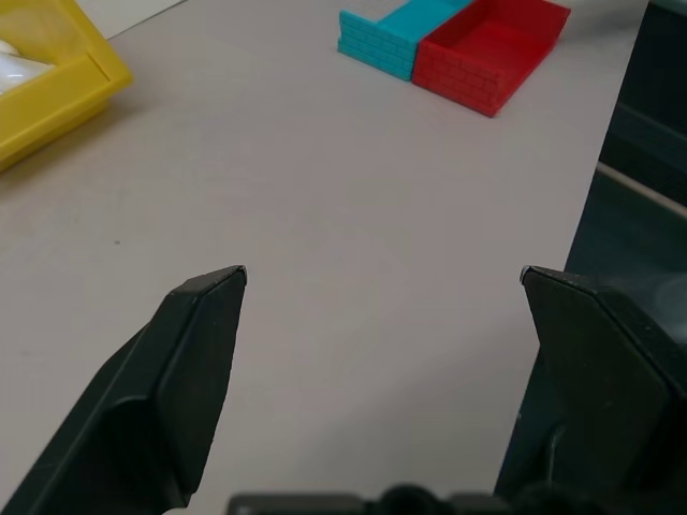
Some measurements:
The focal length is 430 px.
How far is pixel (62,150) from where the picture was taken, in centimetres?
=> 25.7
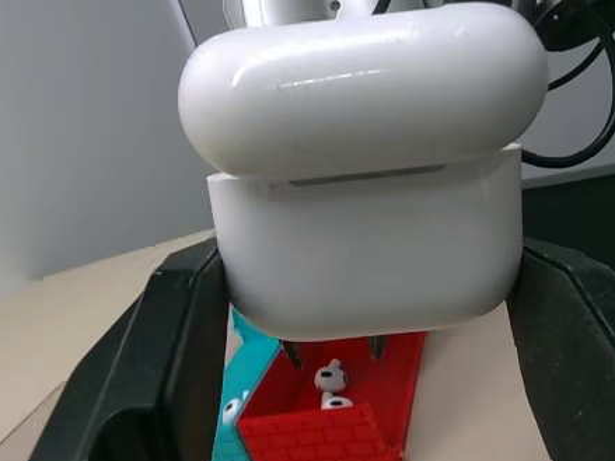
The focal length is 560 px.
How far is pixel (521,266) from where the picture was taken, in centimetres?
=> 8.9
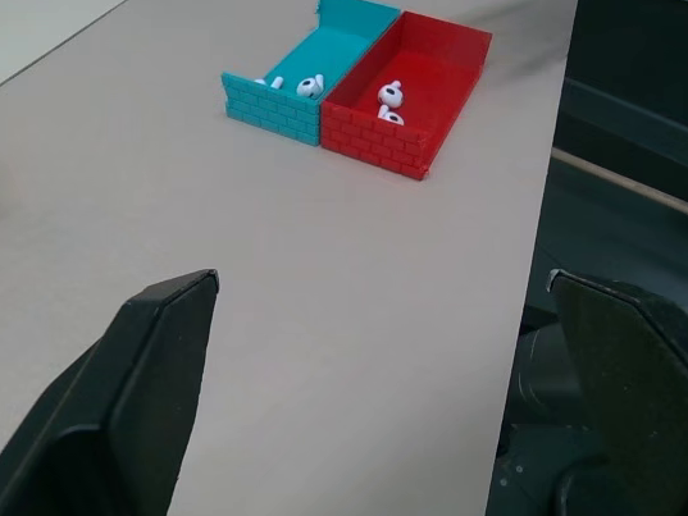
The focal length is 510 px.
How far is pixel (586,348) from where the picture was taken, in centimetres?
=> 9.0
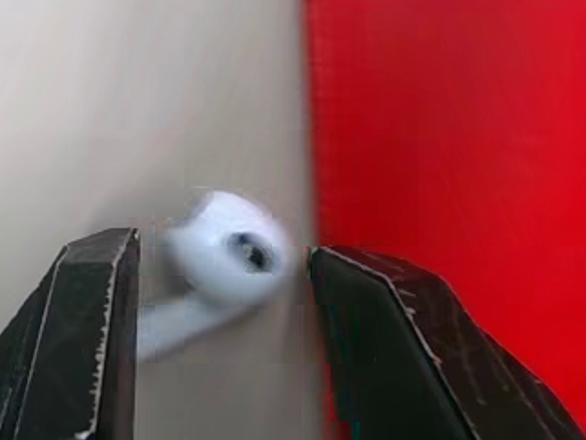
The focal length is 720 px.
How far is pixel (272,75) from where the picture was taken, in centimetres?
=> 10.0
